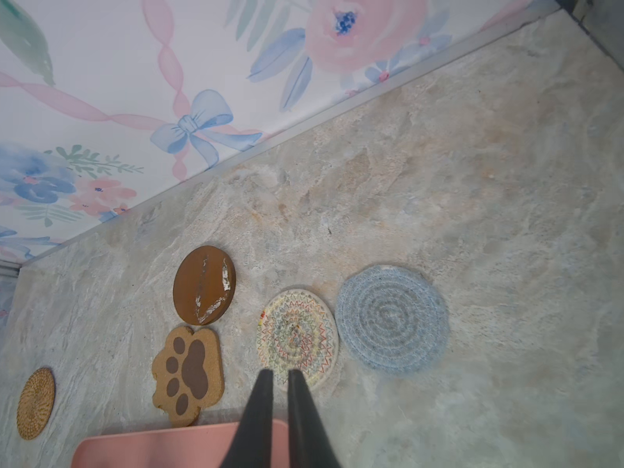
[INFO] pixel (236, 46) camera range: 31.3 cm
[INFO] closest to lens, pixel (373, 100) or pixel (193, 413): Pixel (193, 413)
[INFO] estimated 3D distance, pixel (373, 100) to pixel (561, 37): 20.2 cm
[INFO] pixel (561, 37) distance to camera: 32.8 cm
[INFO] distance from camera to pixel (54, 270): 54.3 cm
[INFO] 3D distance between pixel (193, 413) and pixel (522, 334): 37.4 cm
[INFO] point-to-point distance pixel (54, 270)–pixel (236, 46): 62.7 cm
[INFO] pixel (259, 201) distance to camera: 40.0 cm
